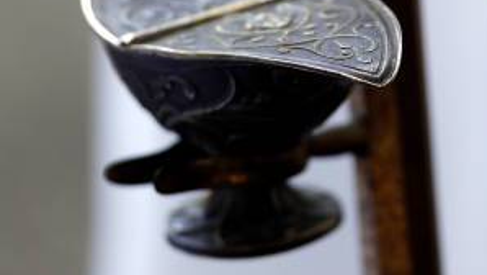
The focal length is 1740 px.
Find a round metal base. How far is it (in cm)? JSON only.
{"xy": [254, 221], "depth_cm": 65.7}
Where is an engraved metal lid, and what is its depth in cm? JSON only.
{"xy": [239, 12], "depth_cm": 64.7}
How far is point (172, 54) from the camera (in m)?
0.599
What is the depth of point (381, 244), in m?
0.726
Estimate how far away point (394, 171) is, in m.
0.718
